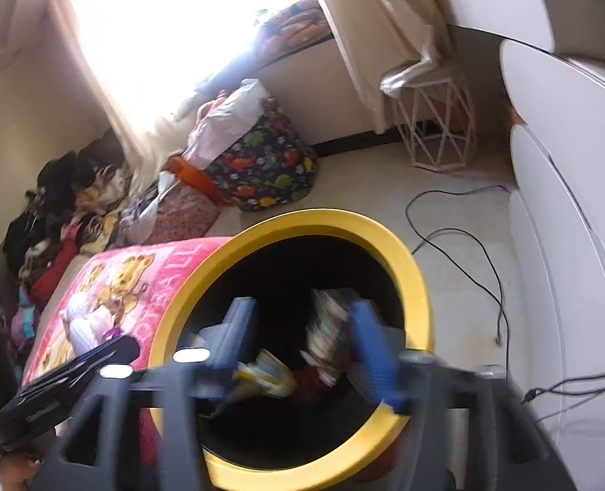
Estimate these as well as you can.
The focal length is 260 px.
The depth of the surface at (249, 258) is 30.3 cm.
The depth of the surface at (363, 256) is 23.6 cm.
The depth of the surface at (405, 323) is 15.3 cm.
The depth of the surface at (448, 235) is 76.9 cm.
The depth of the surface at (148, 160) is 151.7 cm.
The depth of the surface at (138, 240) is 131.6 cm.
